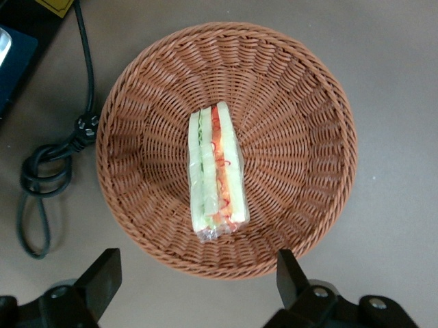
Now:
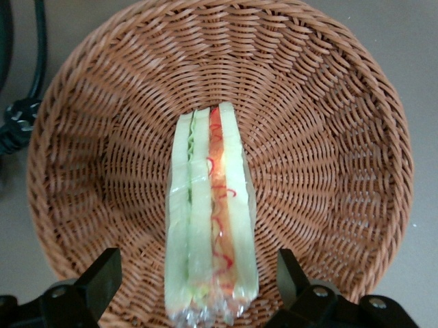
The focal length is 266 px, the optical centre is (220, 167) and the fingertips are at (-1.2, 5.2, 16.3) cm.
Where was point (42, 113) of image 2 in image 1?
[102, 123]
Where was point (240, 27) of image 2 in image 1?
[226, 48]
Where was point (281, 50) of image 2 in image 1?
[258, 59]
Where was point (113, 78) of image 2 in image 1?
[143, 93]
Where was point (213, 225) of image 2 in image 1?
[217, 183]
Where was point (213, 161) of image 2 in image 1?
[215, 144]
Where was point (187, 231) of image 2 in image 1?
[201, 187]
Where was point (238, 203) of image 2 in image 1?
[232, 168]
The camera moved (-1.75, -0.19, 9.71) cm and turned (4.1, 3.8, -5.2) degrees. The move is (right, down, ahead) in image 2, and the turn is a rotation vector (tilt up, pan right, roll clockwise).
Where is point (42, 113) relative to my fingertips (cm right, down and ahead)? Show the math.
In image 1: (102, 123)
Lens distortion: small
Without the rotation = (102, 123) rotated by (-4.1, -3.8, 5.2) degrees = (85, 130)
Disparity in x = 85 - 42 = 43 px
Pixels from centre = 85 - 220 = -135 px
Depth = (focal length * move right - pixels from centre * move ahead) / disparity = (266 * (-1.75) - (-135) * 9.71) / 43 = (-465.5 - (-1310.85)) / 43 = 845.35 / 43 = 19.7 cm
Right of the camera = (x - centre x) * depth / focal length = (42 - 220) * 19.7 / 266 = -13.2 cm
Down from the camera = (y - centre y) * depth / focal length = (113 - 167) * 19.7 / 266 = -4.0 cm
Offset = (right, down, depth) - fingertips = (-13.2, -4.0, 19.7) - (-1.2, 5.2, 16.3) = (-12.0, -9.2, 3.4) cm
Between the fingers? no
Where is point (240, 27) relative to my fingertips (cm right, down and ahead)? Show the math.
In image 1: (226, 48)
Lens distortion: small
Without the rotation = (226, 48) rotated by (-4.1, -3.8, 5.2) degrees = (218, 70)
Disparity in y = 70 - 27 = 43 px
Pixels from centre = 70 - 167 = -97 px
Depth = (focal length * move down - pixels from centre * move ahead) / disparity = (266 * (-0.19) - (-97) * 9.71) / 43 = (-50.54 - (-941.87)) / 43 = 891.33 / 43 = 20.7 cm
Right of the camera = (x - centre x) * depth / focal length = (240 - 220) * 20.7 / 266 = 1.6 cm
Down from the camera = (y - centre y) * depth / focal length = (27 - 167) * 20.7 / 266 = -10.9 cm
Offset = (right, down, depth) - fingertips = (1.6, -10.9, 20.7) - (-1.2, 5.2, 16.3) = (2.8, -16.1, 4.4) cm
Between the fingers? no
